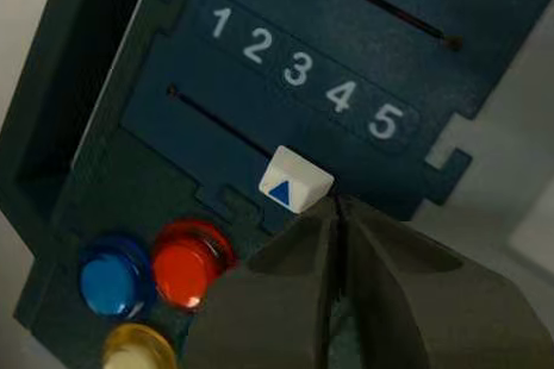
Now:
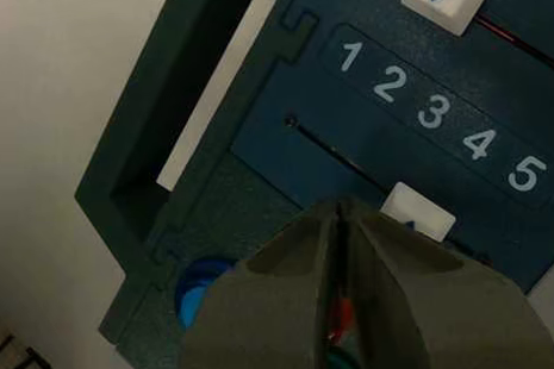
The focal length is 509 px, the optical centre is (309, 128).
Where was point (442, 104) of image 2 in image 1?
[305, 60]
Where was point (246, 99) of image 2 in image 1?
[131, 73]
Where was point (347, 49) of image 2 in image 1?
[217, 15]
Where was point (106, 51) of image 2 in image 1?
hidden
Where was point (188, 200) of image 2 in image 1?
[86, 178]
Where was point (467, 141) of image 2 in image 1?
[330, 94]
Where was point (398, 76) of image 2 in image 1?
[264, 37]
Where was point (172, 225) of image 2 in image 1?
[73, 204]
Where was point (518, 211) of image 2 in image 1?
[381, 159]
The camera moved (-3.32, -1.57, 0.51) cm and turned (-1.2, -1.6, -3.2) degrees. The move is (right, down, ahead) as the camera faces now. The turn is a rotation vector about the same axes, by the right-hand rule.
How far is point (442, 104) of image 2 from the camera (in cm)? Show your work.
Match in image 1: (305, 60)
Lens distortion: small
With the camera's turn undone = (305, 60) rotated by (1.2, 1.6, 3.2) degrees = (323, 49)
Disparity in x = 323 - 442 = -119 px
Pixels from centre = 323 - 309 = 14 px
Depth = (focal length * move right - pixels from centre * move ahead) / disparity = (509 * (-3.32) - 14 * 0.51) / (-119) = (-1689.88 - 7.14) / (-119) = -1697.02 / (-119) = 14.3 cm
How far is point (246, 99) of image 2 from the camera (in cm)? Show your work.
Match in image 1: (131, 73)
Lens distortion: small
With the camera's turn undone = (131, 73) rotated by (1.2, 1.6, 3.2) degrees = (150, 53)
Disparity in x = 150 - 246 = -96 px
Pixels from centre = 150 - 309 = -159 px
Depth = (focal length * move right - pixels from centre * move ahead) / disparity = (509 * (-3.32) - (-159) * 0.51) / (-96) = (-1689.88 - (-81.09)) / (-96) = -1608.79 / (-96) = 16.8 cm
